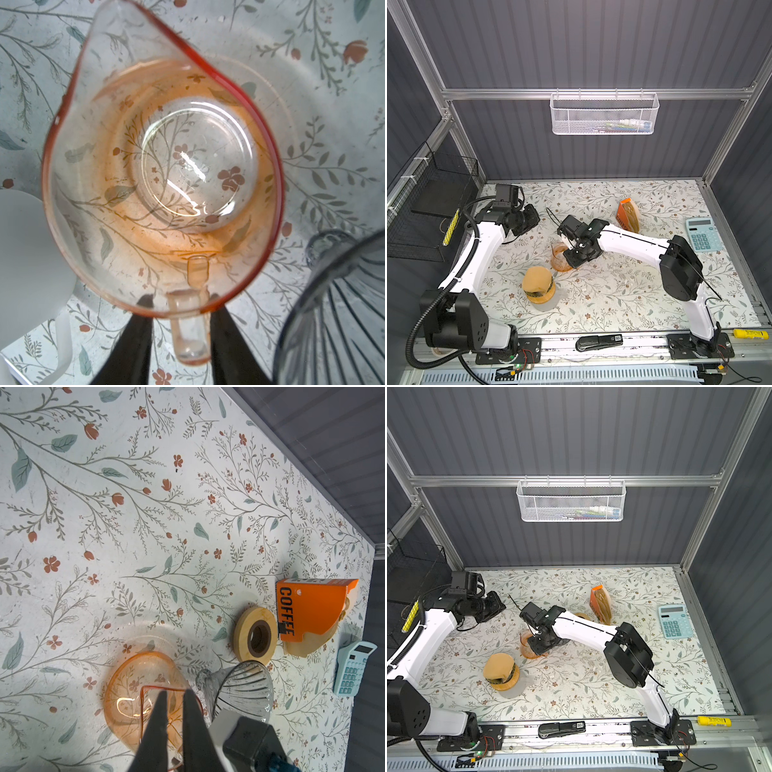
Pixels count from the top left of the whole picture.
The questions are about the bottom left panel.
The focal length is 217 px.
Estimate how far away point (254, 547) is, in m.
0.397
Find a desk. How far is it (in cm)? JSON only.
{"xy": [0, 520], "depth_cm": 21.1}
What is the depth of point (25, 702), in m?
0.225
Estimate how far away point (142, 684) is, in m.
0.292
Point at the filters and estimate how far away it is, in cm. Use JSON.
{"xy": [308, 645], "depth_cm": 39.7}
